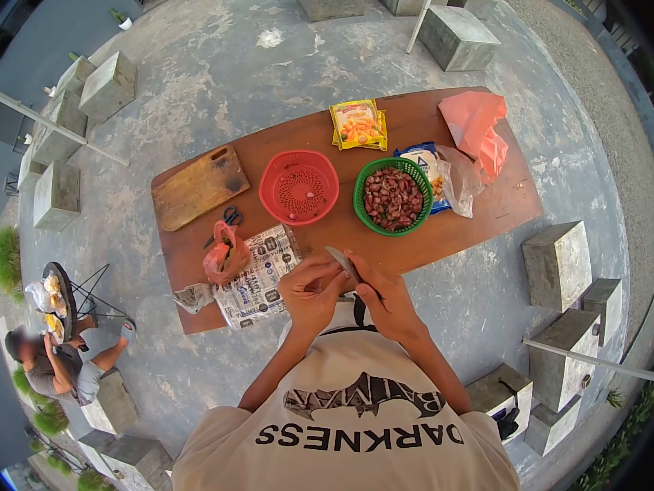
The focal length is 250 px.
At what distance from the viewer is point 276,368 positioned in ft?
1.200

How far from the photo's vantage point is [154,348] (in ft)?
4.892

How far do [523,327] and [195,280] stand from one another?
2262 millimetres

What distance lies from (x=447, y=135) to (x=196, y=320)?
1103mm

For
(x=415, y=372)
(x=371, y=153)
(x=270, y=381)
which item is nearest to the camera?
(x=415, y=372)

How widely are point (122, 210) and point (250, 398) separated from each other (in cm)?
197.7

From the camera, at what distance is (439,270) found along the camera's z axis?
4.911ft

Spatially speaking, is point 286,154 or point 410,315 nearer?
point 410,315

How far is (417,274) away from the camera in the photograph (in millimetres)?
1499

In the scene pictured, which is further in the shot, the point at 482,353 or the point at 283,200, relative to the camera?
the point at 482,353

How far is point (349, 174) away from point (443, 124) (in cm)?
41.9

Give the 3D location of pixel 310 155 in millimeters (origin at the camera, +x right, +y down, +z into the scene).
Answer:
(-51, -286, 761)

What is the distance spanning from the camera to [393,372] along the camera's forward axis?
328mm

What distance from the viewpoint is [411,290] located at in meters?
1.495

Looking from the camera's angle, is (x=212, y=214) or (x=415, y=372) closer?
(x=415, y=372)

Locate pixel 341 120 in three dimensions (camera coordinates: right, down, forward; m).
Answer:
(0.054, -0.408, 0.752)

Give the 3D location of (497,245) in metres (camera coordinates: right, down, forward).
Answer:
(1.231, 0.004, 1.503)

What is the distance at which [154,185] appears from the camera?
0.754 m

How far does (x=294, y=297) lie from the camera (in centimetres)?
32.4

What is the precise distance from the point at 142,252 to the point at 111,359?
920 mm

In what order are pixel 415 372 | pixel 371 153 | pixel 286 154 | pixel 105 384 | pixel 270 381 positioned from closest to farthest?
pixel 415 372 → pixel 270 381 → pixel 286 154 → pixel 371 153 → pixel 105 384

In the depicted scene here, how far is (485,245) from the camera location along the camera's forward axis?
1511 millimetres

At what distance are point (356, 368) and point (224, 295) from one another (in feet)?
1.717
